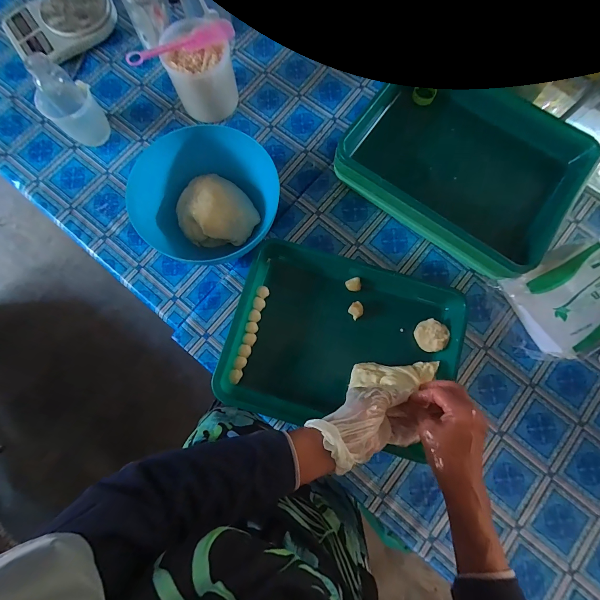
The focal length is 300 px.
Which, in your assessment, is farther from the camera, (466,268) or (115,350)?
(115,350)

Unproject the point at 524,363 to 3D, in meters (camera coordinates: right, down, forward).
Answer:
(0.382, 0.108, 0.509)

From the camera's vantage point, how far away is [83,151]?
0.60 metres

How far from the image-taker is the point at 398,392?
0.41 m

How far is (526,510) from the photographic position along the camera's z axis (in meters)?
0.47

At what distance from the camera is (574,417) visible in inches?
19.38

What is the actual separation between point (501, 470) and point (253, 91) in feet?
2.78

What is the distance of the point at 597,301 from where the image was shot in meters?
0.46

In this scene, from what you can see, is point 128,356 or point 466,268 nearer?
point 466,268

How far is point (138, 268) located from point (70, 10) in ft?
1.88

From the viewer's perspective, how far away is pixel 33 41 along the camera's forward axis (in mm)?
615

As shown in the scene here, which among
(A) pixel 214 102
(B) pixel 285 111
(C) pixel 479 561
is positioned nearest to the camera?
(C) pixel 479 561

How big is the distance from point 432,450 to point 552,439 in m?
0.30

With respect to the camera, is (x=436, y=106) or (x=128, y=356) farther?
(x=128, y=356)

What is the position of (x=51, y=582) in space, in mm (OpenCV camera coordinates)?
(-136, 155, 163)

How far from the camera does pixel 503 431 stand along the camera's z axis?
487 millimetres

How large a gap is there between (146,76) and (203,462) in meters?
0.77

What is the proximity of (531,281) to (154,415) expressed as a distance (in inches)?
58.86

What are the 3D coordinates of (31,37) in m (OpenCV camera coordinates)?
(-0.554, -0.542, 0.616)

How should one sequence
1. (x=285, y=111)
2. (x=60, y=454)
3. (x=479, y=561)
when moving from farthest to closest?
(x=60, y=454), (x=285, y=111), (x=479, y=561)

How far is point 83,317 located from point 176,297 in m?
0.90

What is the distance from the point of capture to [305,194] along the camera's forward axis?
22.25 inches

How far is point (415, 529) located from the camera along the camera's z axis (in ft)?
1.50
